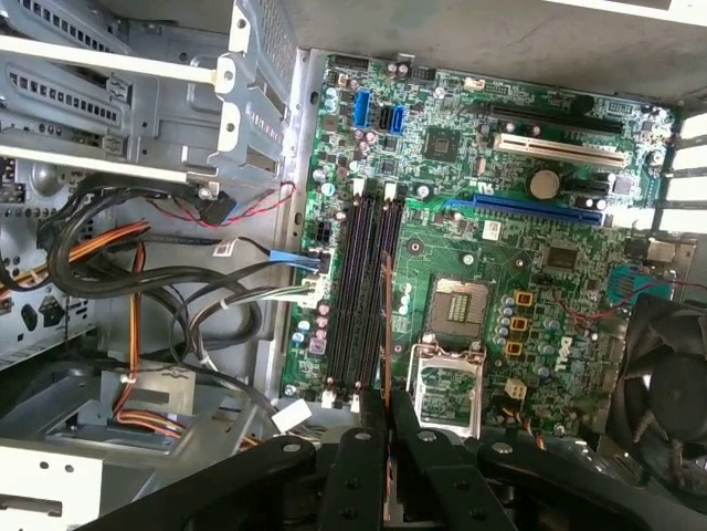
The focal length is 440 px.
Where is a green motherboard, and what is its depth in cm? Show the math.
Position in the image: (506, 193)
Edge pixels: (305, 228), (654, 275)
Size in pixels = √((654 - 305)² + (275 - 228)²) = 352 px
Physical size ≈ 23.9 cm
Distance = focal length · physical size / size in pixels = 440 · 23.9 / 352 = 29.9 cm
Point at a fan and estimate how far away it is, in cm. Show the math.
Position in the image: (658, 404)
Edge pixels: (657, 298), (657, 477)
Size in pixels = 477 - 298 = 179 px
Physical size ≈ 9.6 cm
Distance = focal length · physical size / size in pixels = 440 · 9.6 / 179 = 23.6 cm
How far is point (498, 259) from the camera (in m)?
0.31
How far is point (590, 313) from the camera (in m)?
0.32
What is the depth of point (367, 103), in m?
0.29
